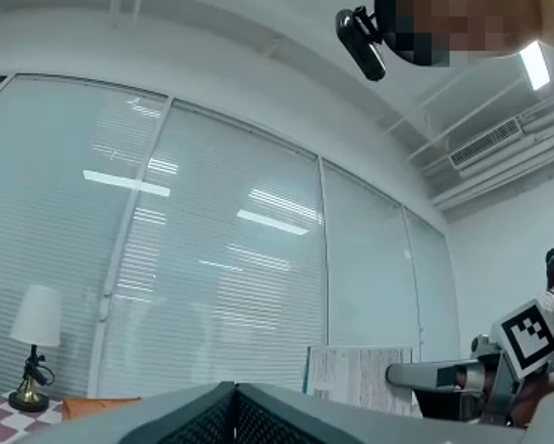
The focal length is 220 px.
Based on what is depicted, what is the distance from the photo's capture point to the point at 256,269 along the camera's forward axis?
1048 millimetres

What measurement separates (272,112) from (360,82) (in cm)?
137.3

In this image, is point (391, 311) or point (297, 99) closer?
point (391, 311)

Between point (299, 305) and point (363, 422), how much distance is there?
1096 millimetres

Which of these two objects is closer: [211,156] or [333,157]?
[211,156]

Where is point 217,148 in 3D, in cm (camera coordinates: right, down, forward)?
(-32.4, -42.4, 125.7)

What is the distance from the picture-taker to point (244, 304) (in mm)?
942

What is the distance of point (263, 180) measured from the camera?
133.0 cm

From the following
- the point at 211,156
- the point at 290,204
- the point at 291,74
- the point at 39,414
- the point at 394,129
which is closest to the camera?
the point at 39,414

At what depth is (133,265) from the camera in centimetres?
76.2

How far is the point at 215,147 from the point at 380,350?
125.6 cm

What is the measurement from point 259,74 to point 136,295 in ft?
6.465

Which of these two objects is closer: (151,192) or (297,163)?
(151,192)

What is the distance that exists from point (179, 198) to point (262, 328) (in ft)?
2.357

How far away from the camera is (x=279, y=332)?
3.196ft

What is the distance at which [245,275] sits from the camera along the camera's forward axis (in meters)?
1.006

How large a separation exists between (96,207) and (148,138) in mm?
472

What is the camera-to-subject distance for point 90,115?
0.933 m

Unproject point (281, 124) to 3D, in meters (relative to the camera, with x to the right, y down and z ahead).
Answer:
(0.046, -0.710, 1.662)

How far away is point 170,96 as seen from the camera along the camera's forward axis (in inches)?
49.02

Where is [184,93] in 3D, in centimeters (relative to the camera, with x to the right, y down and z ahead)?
(-55.0, -85.2, 132.8)

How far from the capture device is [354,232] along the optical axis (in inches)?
62.09

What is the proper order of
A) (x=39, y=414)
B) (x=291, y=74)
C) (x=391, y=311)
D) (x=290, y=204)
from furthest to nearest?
1. (x=291, y=74)
2. (x=391, y=311)
3. (x=290, y=204)
4. (x=39, y=414)
